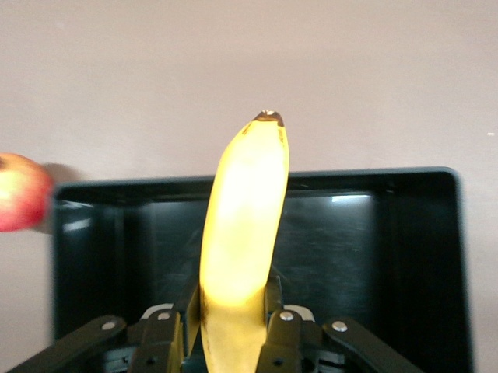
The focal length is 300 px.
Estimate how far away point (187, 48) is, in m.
0.341
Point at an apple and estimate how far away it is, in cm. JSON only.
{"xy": [26, 186], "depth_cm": 28.5}
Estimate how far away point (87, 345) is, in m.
0.098
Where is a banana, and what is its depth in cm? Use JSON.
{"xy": [250, 186], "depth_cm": 13.8}
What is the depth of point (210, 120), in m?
0.336
